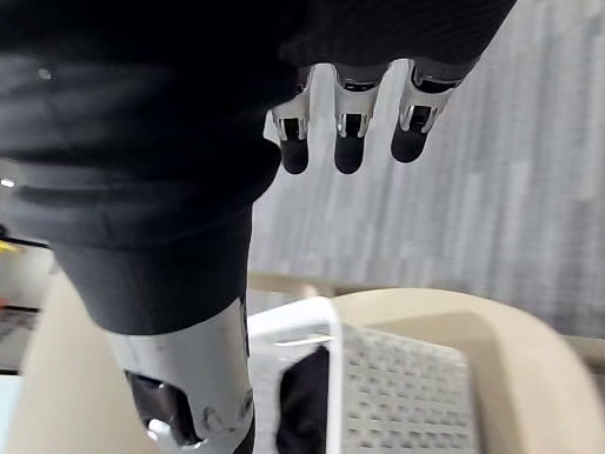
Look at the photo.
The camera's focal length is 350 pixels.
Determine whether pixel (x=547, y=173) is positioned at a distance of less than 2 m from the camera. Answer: yes
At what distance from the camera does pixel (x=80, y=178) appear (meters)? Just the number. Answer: 0.05
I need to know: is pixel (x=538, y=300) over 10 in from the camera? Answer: yes
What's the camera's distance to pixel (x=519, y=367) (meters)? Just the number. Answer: 0.24
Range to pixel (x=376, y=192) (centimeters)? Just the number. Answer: 98
